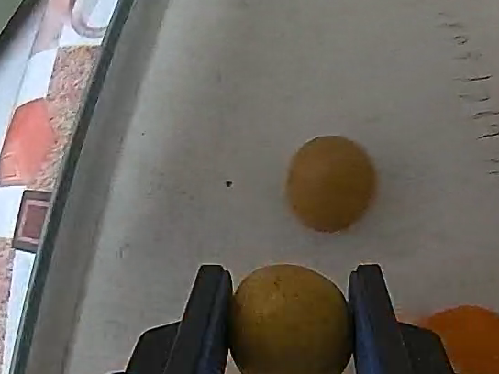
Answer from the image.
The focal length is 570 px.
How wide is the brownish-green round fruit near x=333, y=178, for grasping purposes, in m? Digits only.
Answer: 0.025
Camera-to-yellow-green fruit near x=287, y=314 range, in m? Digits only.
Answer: 0.104
